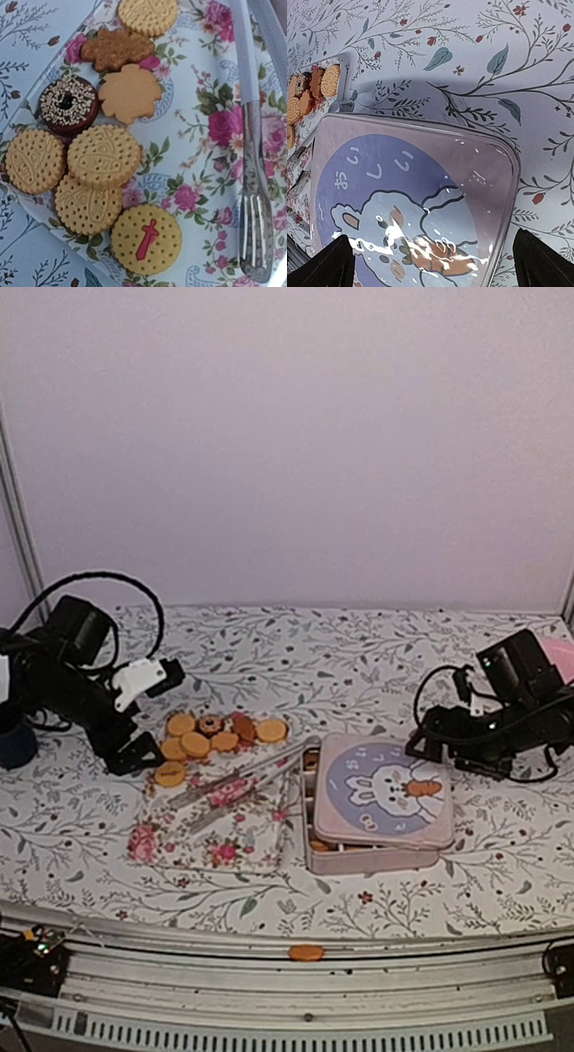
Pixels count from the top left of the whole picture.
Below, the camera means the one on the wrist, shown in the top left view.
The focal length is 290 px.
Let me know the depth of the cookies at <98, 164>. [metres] approx. 0.183 m
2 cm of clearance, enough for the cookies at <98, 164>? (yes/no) no
